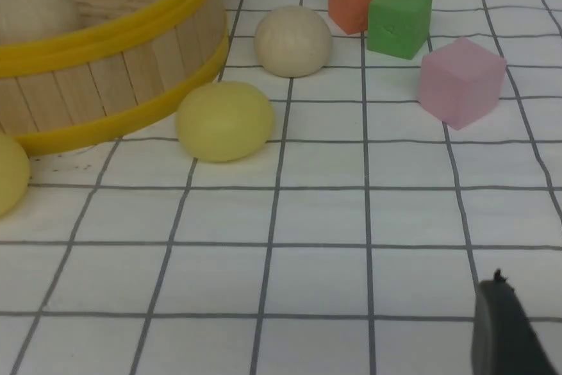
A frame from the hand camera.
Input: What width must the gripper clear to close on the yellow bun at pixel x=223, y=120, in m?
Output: 0.05 m.
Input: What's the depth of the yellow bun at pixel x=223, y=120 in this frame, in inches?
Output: 12 in.
